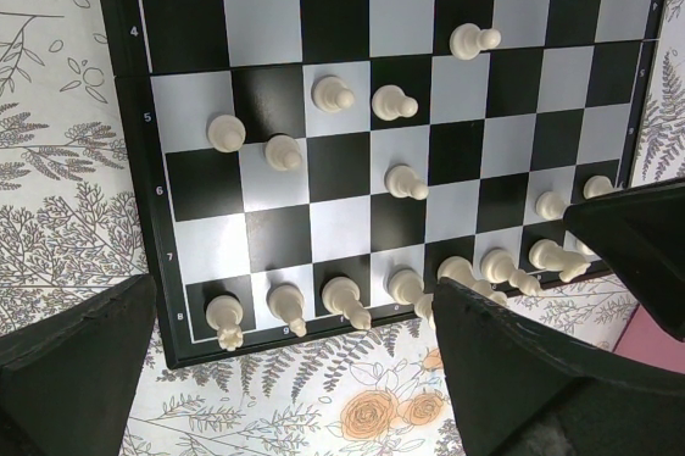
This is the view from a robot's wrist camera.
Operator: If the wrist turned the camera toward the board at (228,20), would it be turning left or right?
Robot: Left
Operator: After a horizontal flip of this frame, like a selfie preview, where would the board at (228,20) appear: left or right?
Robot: Right
